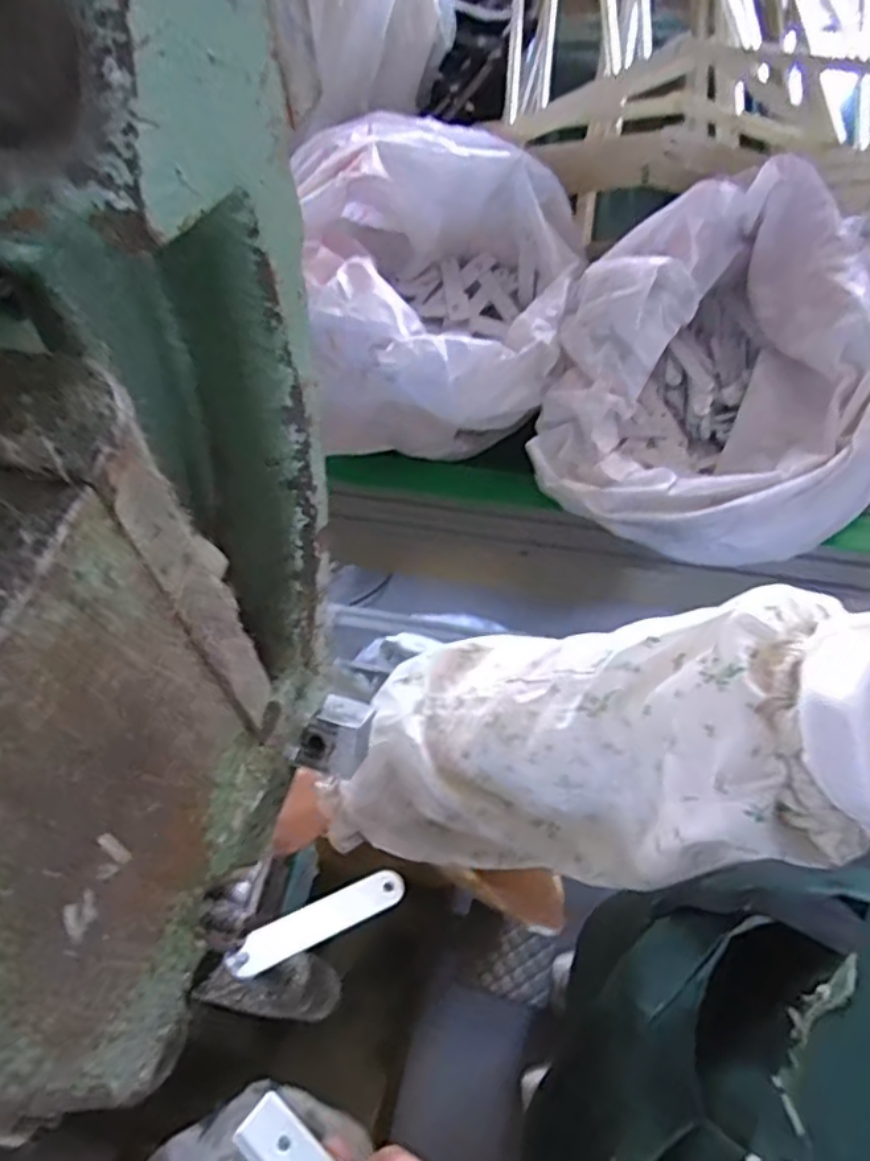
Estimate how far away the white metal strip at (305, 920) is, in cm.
36.1
